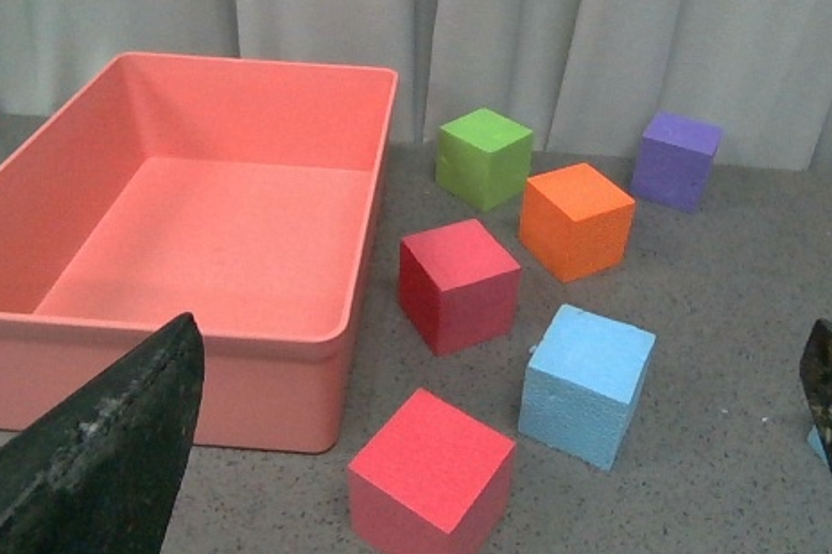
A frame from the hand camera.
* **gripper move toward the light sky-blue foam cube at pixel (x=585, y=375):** right: 7 cm, down: 21 cm, forward: 22 cm
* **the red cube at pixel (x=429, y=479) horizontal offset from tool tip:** left: 1 cm
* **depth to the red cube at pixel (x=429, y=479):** 33 cm
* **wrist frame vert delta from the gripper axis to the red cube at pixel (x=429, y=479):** down: 21 cm
